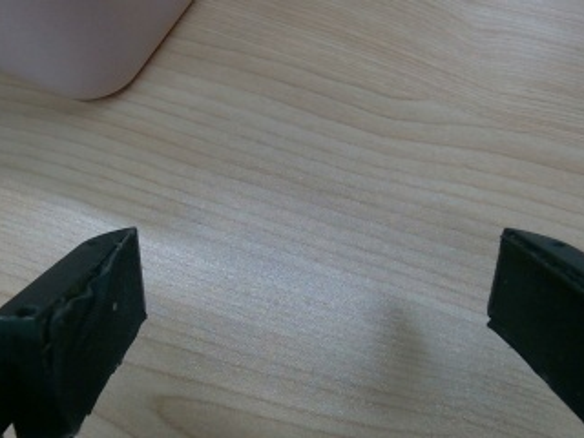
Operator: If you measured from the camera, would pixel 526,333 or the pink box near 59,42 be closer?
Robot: pixel 526,333
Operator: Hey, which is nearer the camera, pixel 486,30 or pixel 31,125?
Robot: pixel 31,125
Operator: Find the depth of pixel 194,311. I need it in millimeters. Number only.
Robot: 118
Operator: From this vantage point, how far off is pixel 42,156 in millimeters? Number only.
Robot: 133
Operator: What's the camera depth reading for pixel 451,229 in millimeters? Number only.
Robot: 136
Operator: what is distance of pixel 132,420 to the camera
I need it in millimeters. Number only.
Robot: 106
